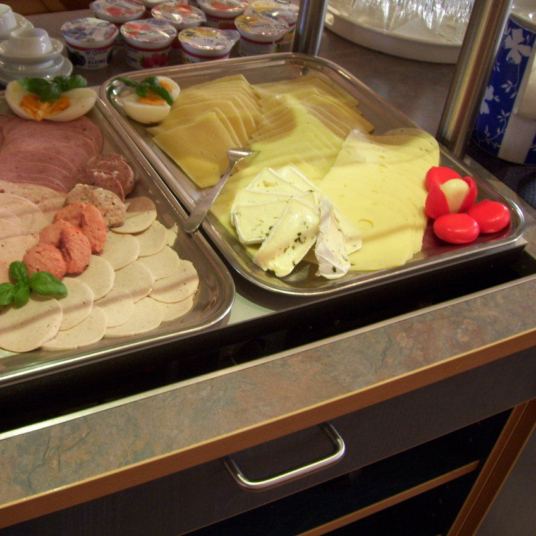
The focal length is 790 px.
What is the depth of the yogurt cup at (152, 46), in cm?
101.6
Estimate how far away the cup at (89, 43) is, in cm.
100.6
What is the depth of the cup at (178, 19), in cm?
107.6
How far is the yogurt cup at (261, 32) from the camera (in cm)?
106.1
